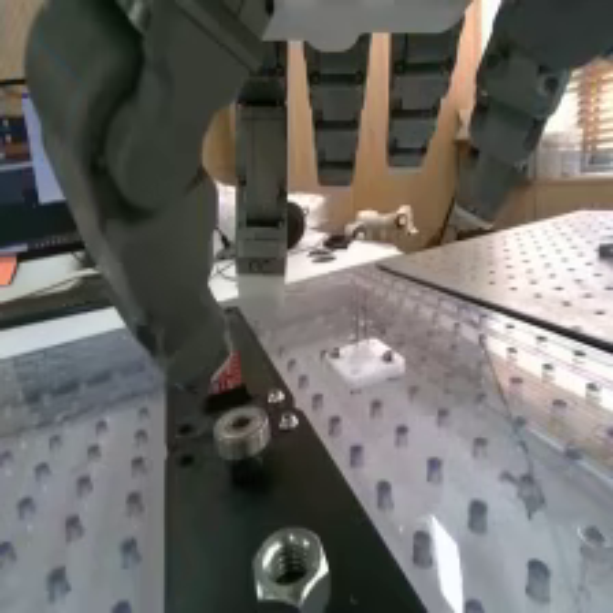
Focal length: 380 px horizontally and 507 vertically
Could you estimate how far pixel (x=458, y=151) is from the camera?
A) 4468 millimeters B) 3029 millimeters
B
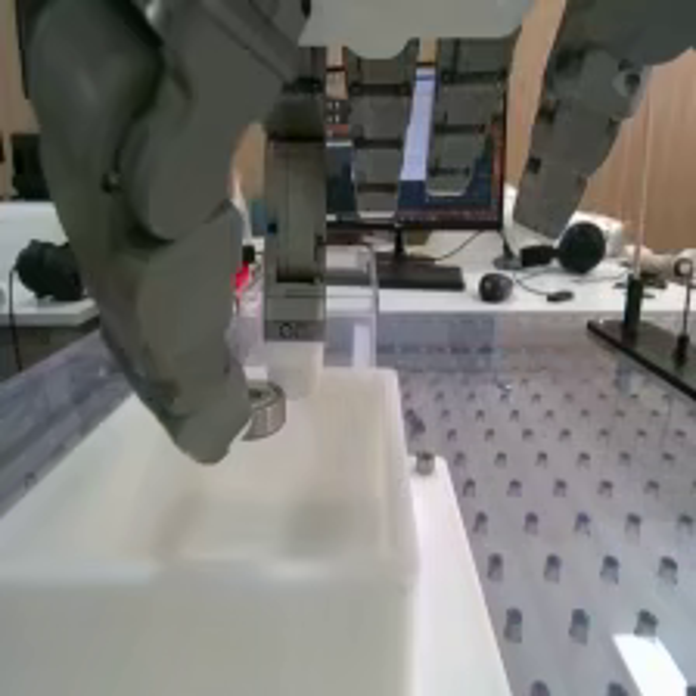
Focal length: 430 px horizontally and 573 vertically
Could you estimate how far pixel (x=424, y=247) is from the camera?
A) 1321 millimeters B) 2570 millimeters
A
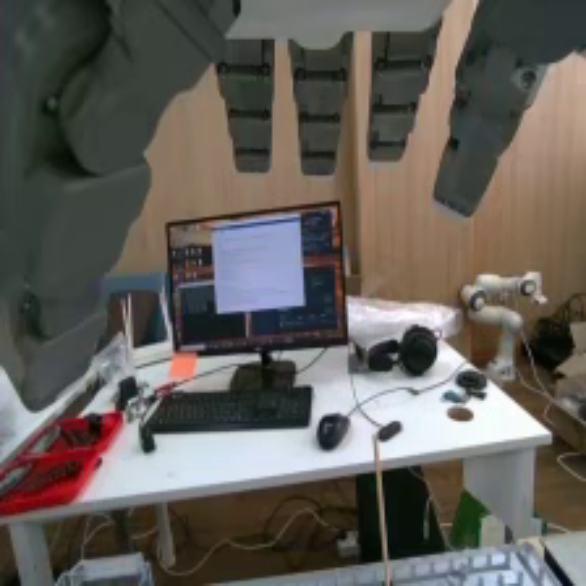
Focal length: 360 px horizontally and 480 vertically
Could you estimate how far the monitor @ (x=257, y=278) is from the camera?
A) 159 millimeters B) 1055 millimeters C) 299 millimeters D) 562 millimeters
B
